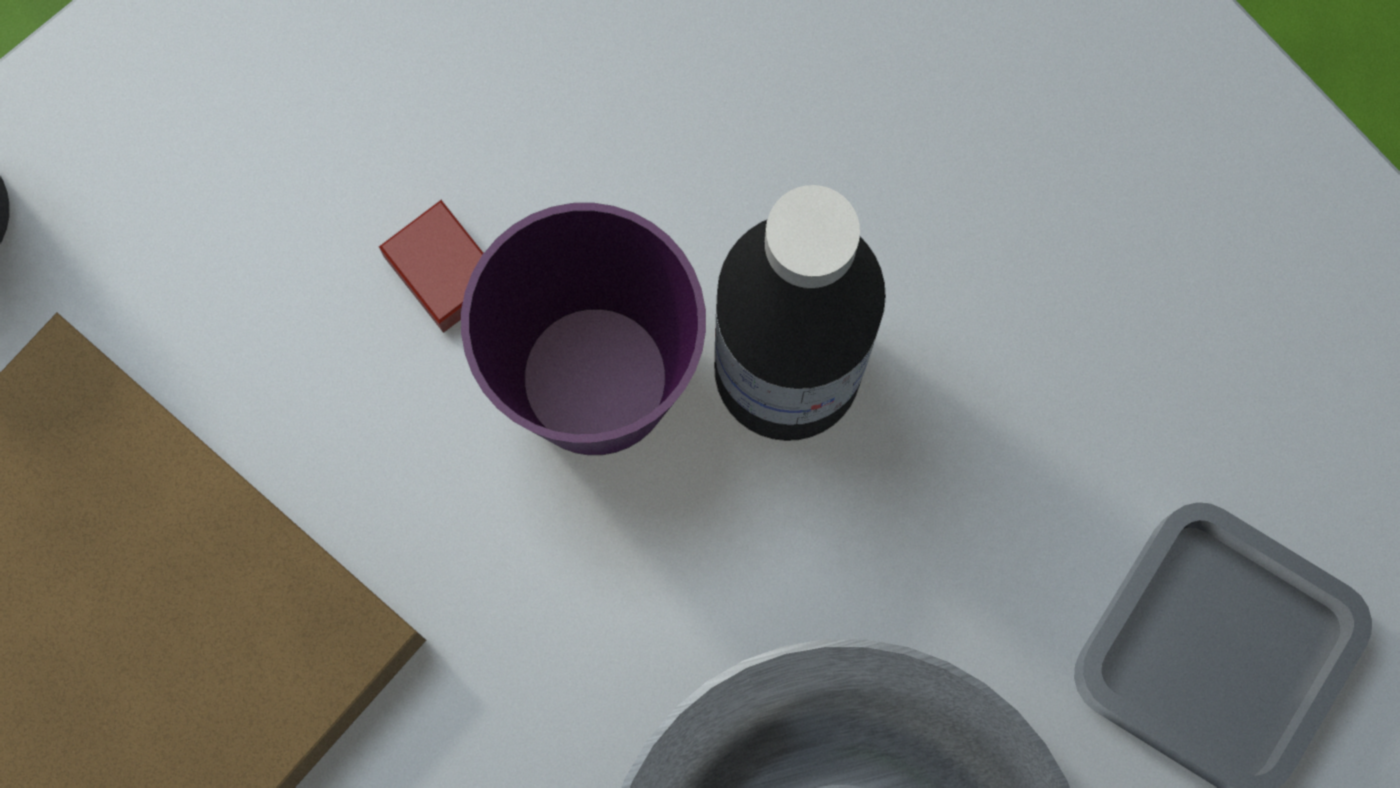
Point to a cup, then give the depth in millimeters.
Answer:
(584, 325), 1061 millimeters

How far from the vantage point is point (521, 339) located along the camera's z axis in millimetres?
1039

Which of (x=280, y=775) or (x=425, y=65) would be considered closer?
(x=280, y=775)

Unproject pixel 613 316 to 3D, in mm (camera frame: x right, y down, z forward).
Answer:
(-35, -32, 1062)

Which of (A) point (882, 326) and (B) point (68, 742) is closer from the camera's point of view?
(B) point (68, 742)

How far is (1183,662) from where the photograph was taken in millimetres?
1038

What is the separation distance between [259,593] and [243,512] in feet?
0.11

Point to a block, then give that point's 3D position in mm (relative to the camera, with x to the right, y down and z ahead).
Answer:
(434,262), at (-107, -53, 1049)

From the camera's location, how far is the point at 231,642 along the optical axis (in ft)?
3.30

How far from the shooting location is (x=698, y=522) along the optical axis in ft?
3.45

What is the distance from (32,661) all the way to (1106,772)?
16.57 inches

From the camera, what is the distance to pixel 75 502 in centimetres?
101.4

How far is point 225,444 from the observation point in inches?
41.58

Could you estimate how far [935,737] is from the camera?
1021 millimetres

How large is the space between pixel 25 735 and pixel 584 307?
275 mm

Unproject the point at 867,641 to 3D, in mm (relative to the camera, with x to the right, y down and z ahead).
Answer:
(64, 95, 1001)

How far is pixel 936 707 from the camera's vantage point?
101.5 cm

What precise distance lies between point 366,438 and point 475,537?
0.06m
